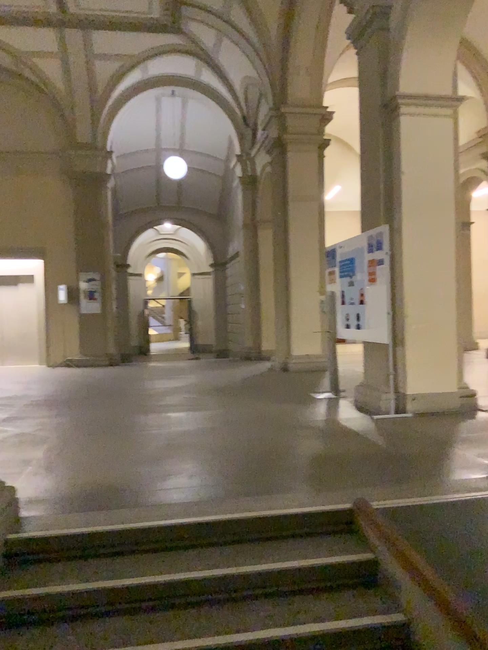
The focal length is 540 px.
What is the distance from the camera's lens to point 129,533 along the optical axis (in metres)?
2.77

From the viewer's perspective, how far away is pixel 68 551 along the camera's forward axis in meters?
2.68

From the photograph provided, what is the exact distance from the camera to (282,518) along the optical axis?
2912 mm

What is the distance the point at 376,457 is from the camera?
3.91m

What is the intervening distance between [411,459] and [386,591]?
1.42 meters

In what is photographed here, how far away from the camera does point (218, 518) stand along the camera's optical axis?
284 cm

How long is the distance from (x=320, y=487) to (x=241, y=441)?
1.26 meters

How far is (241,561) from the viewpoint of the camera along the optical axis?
104 inches

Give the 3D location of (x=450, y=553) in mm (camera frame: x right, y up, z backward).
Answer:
(947, -1079, -2471)

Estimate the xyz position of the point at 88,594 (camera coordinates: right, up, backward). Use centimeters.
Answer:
(-70, -125, -244)

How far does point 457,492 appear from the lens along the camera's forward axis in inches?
123

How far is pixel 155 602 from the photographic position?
2.46 meters

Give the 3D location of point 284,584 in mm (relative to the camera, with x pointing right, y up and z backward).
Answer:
(201, -1283, -2600)

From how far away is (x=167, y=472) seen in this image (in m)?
3.65
